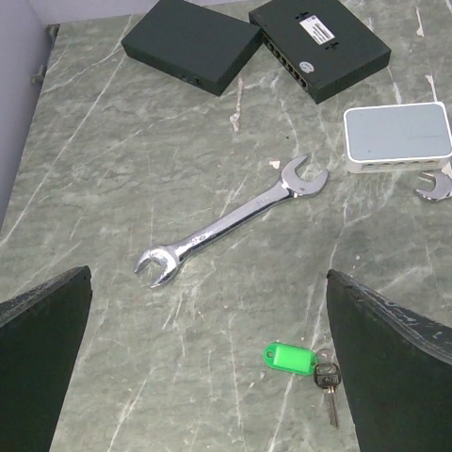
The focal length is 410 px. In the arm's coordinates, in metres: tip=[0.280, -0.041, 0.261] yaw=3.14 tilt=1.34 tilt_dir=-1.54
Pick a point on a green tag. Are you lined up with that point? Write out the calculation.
Green tag: at (291, 358)
Going straight down, the gripper lands at: (253, 364)
Offset right in the image ≈ 0.034 m
Offset up in the image ≈ 0.004 m
Image right, in the arm's axes = (cos(yaw), sin(yaw)) = (cos(3.14), sin(3.14)) = (-1.000, 0.002)
Image up, in the arm's axes = (-sin(yaw), cos(yaw)) = (-0.002, -1.000)
Move = offset right * image right + offset up * image up = 0.034 * (-1.000, 0.002) + 0.004 * (-0.002, -1.000) = (-0.034, -0.004) m
New position = tip + move = (0.280, -0.041) + (-0.034, -0.004) = (0.246, -0.045) m
Length of the move = sqrt((-0.034)^2 + (-0.004)^2) = 0.034 m
Lined up (within 0.02 m)? 0.034 >= 0.02, so no
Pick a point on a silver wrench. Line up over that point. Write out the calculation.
Silver wrench: at (232, 222)
Going straight down, the gripper lands at: (253, 364)
Offset right in the image ≈ -0.019 m
Offset up in the image ≈ 0.142 m
Image right, in the arm's axes = (cos(yaw), sin(yaw)) = (cos(3.14), sin(3.14)) = (-1.000, 0.002)
Image up, in the arm's axes = (-sin(yaw), cos(yaw)) = (-0.002, -1.000)
Move = offset right * image right + offset up * image up = -0.019 * (-1.000, 0.002) + 0.142 * (-0.002, -1.000) = (0.019, -0.142) m
New position = tip + move = (0.280, -0.041) + (0.019, -0.142) = (0.299, -0.183) m
Length of the move = sqrt(0.019^2 + (-0.142)^2) = 0.143 m
Lined up before moving (within 0.02 m)? 0.143 >= 0.02, so no
